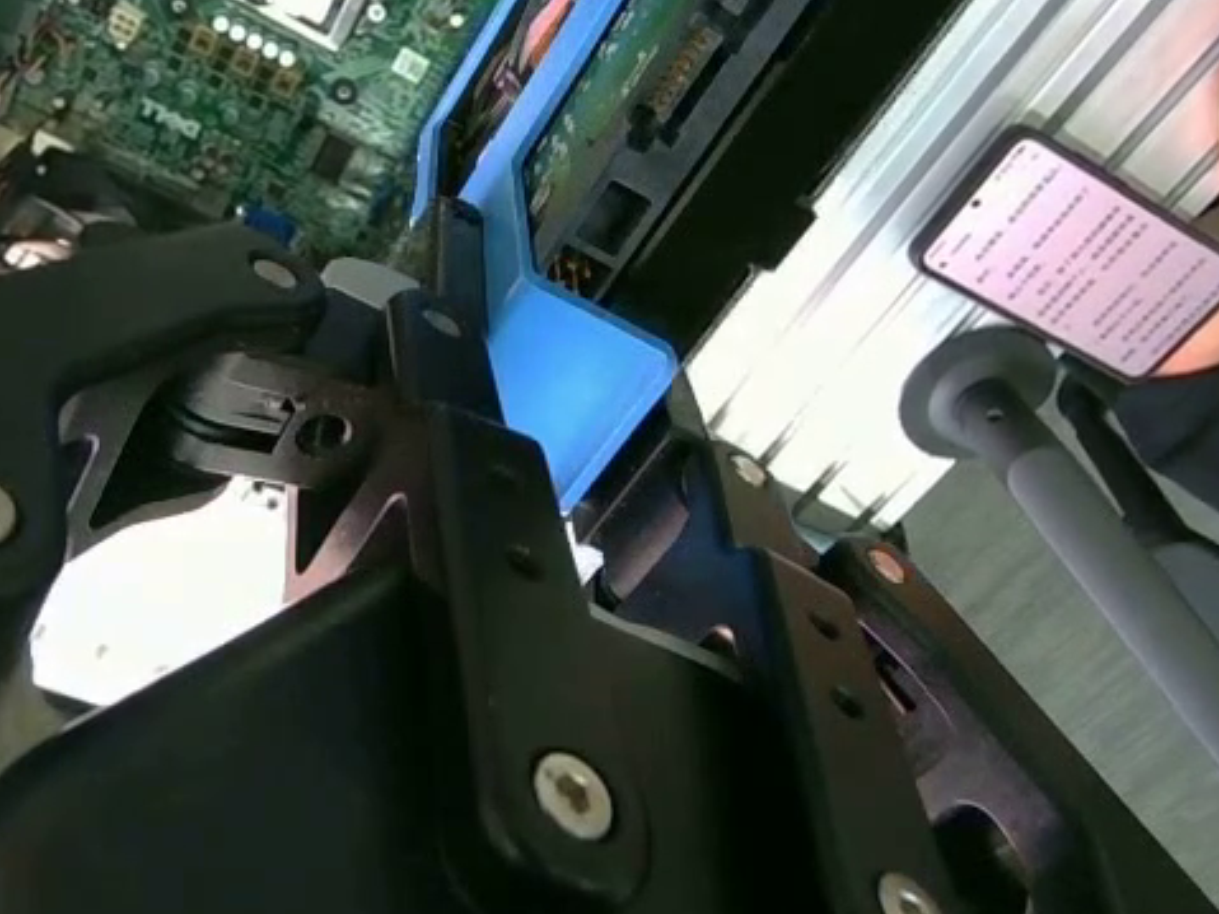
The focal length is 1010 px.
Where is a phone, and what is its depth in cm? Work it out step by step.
Pixel: (1042, 238)
Edge pixels: (1041, 334), (1123, 184)
Size in the image = sqrt((1123 - 1041)**2 + (334 - 184)**2) = 171 px
Real size ~ 8.0 cm
Depth = focal length * real size / size in the image = 1010 * 8.0 / 171 = 47.3 cm
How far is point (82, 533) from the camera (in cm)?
9.4
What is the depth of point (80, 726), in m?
0.063
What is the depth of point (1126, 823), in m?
0.093
